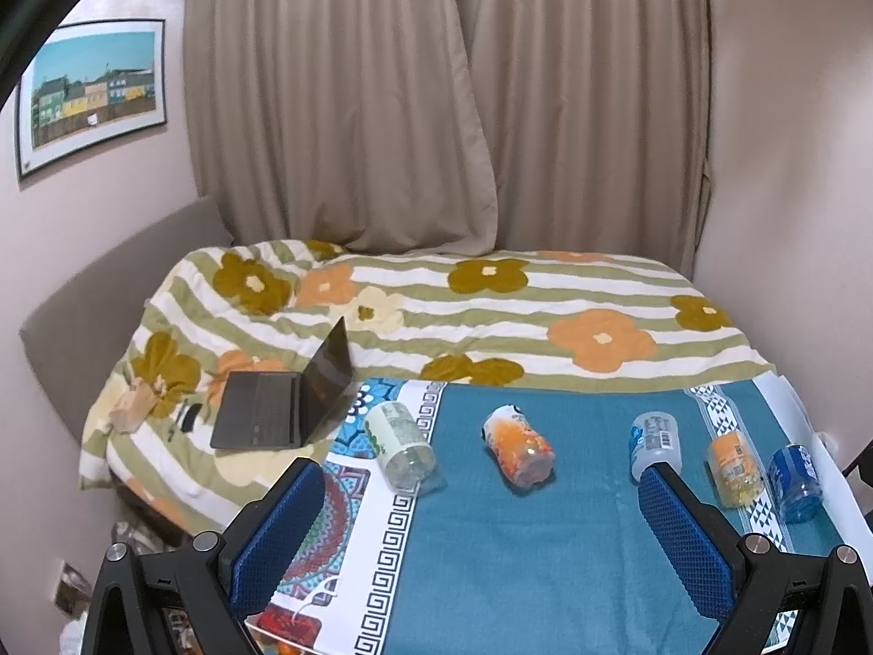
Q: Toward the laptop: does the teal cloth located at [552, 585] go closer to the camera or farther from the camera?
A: farther
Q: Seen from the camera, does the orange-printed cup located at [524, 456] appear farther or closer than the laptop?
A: closer
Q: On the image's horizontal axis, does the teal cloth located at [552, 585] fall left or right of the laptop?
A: right
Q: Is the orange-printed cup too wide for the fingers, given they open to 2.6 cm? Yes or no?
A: yes
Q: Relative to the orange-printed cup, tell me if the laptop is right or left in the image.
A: left
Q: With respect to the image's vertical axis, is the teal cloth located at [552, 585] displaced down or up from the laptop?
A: down
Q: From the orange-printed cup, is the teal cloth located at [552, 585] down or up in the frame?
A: down
